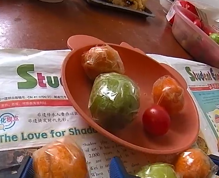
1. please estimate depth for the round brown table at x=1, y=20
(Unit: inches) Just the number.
8.7
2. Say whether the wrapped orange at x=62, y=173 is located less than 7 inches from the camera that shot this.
yep
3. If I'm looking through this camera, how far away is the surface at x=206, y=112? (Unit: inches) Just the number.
10.3
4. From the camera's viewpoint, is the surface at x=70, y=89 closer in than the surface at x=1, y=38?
yep
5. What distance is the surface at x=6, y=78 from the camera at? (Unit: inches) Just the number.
5.8
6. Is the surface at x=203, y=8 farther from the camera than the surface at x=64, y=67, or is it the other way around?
surface at x=203, y=8
